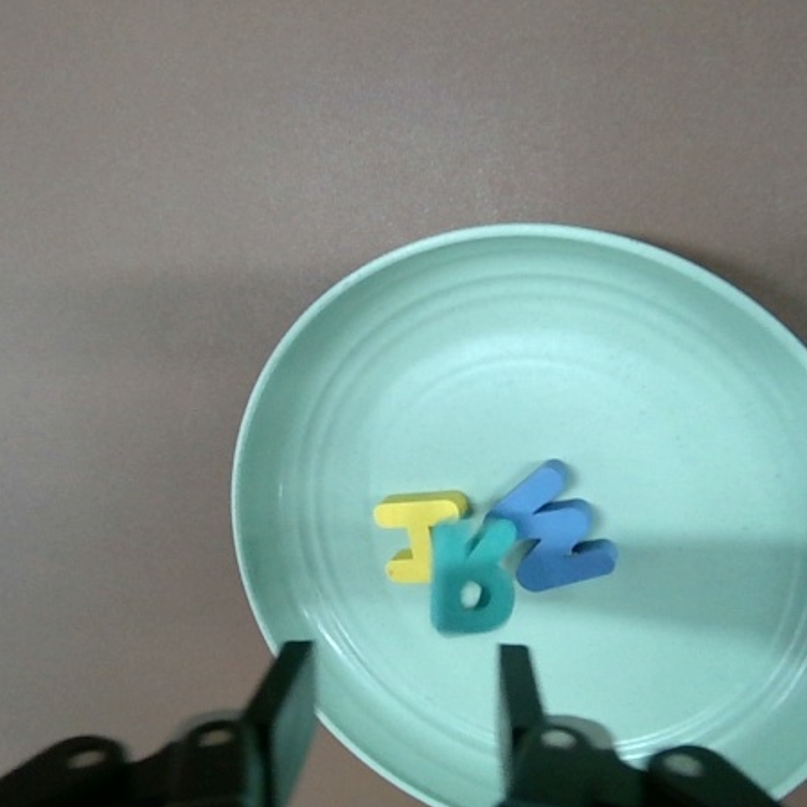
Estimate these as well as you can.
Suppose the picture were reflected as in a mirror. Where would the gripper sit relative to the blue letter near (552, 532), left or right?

right

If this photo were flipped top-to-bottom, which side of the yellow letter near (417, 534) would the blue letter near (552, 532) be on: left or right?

right

